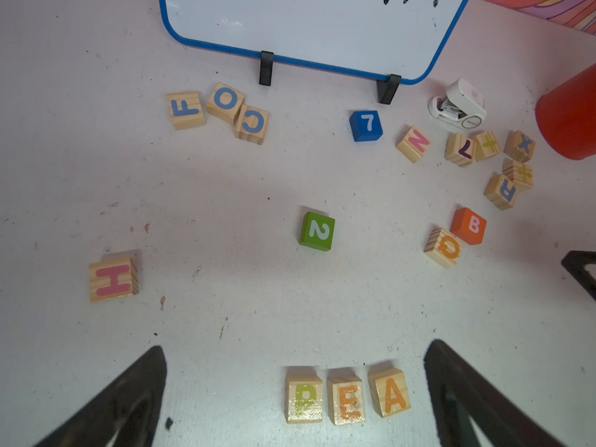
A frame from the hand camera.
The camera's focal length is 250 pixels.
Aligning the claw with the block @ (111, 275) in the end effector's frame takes 13.8 centimeters left and 3.9 centimeters down.
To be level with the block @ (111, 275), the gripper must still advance 9.7 centimeters.
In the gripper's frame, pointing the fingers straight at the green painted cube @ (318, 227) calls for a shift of 3.2 centimeters right and 2.9 centimeters down.
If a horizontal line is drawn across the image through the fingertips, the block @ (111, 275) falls above it.
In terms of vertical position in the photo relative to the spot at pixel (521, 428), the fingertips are further up.
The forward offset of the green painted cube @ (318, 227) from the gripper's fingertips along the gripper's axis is 15.2 centimeters.
